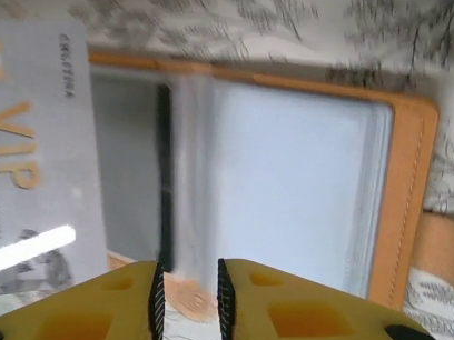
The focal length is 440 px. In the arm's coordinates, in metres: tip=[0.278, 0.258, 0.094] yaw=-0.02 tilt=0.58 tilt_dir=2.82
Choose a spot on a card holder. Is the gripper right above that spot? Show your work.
Card holder: at (411, 181)
Where the gripper would land: (294, 169)
Offset right in the picture: about 0.036 m
Offset up in the picture: about 0.002 m
Picture right, in the arm's axes = (cos(yaw), sin(yaw)) = (cos(-0.02), sin(-0.02)) = (1.000, -0.020)
Picture up, in the arm's axes = (-sin(yaw), cos(yaw)) = (0.020, 1.000)
Move = offset right * picture right + offset up * picture up = 0.036 * (1.000, -0.020) + 0.002 * (0.020, 1.000) = (0.036, 0.001) m
Target = tip + move = (0.278, 0.258) + (0.036, 0.001) = (0.314, 0.259) m
Length of the move = sqrt(0.036^2 + 0.001^2) = 0.036 m
Lined up (within 0.02 m)? 0.036 >= 0.02, so no
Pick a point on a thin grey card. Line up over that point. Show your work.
Thin grey card: at (10, 170)
Where the gripper would land: (294, 169)
Offset right in the picture: about -0.062 m
Offset up in the picture: about 0.011 m
Picture right, in the arm's axes = (cos(yaw), sin(yaw)) = (cos(-0.02), sin(-0.02)) = (1.000, -0.020)
Picture up, in the arm's axes = (-sin(yaw), cos(yaw)) = (0.020, 1.000)
Move = offset right * picture right + offset up * picture up = -0.062 * (1.000, -0.020) + 0.011 * (0.020, 1.000) = (-0.062, 0.012) m
Target = tip + move = (0.278, 0.258) + (-0.062, 0.012) = (0.216, 0.270) m
Length of the move = sqrt((-0.062)^2 + 0.012^2) = 0.063 m
Lined up before the move (within 0.02 m)? 0.063 >= 0.02, so no
